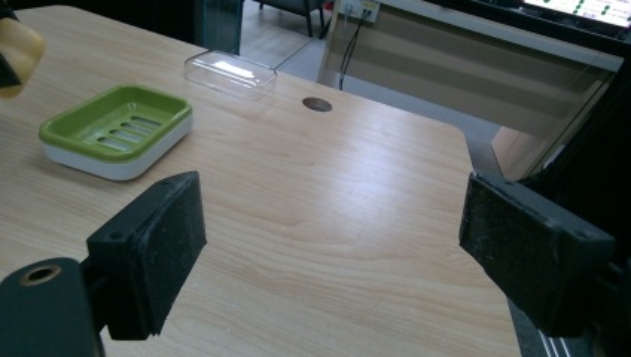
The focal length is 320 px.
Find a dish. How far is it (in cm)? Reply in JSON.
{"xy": [118, 130], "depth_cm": 35.1}
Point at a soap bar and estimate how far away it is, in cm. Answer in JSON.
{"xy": [18, 45], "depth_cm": 26.3}
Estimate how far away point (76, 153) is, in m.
0.28
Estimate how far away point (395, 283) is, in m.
0.28
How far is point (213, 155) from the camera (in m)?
0.37
